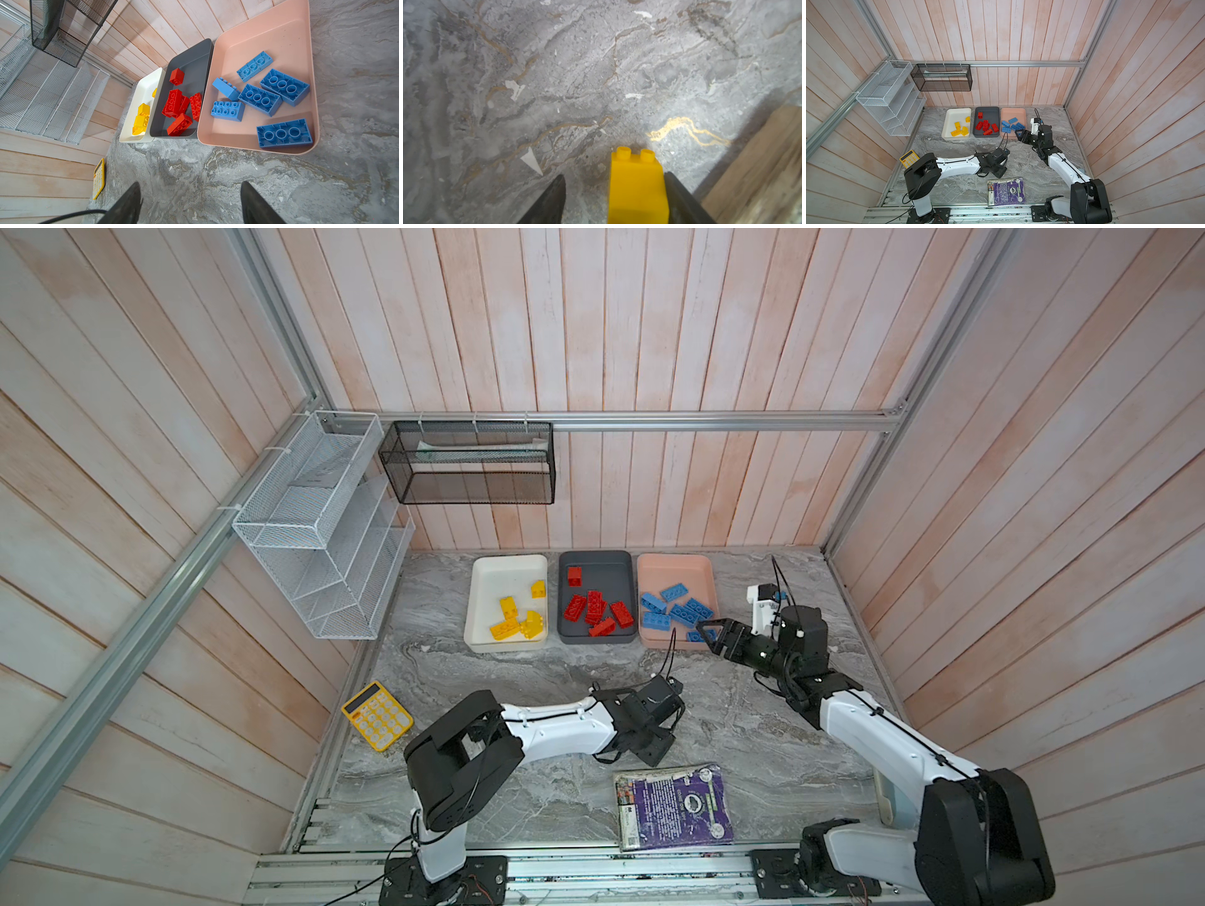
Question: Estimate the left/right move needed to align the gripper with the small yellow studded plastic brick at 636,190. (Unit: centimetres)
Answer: right by 1.2

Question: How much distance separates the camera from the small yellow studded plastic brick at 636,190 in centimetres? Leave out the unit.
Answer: 8.1

